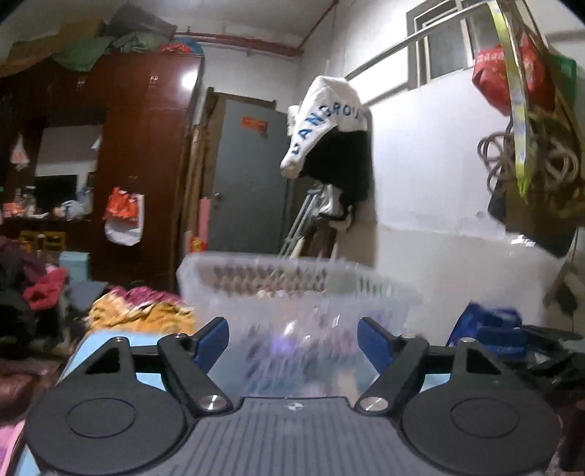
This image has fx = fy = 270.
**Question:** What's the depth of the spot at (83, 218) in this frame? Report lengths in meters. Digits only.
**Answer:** 1.835

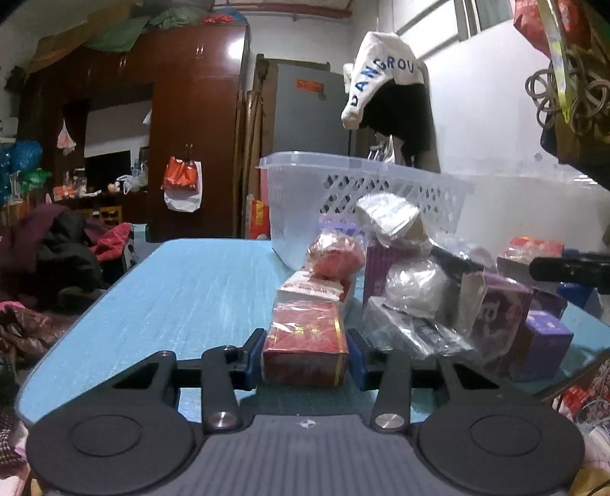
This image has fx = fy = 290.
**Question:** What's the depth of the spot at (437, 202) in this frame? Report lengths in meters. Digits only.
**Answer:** 0.323

